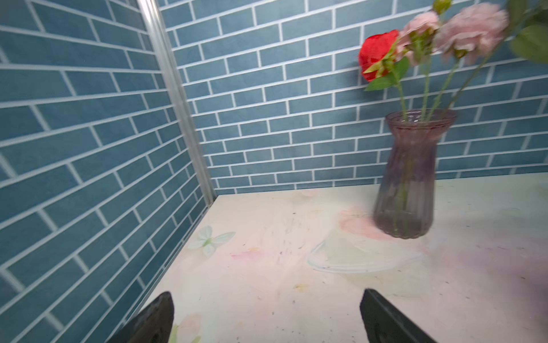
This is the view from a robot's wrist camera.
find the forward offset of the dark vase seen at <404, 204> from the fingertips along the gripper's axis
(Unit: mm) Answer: Still 246mm.
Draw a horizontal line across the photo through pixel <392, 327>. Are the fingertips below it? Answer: No.
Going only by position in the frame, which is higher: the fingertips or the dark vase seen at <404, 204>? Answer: The dark vase seen at <404, 204> is higher in the frame.
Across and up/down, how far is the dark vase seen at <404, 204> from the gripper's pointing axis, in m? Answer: Move 0.260m to the right and 0.109m down.
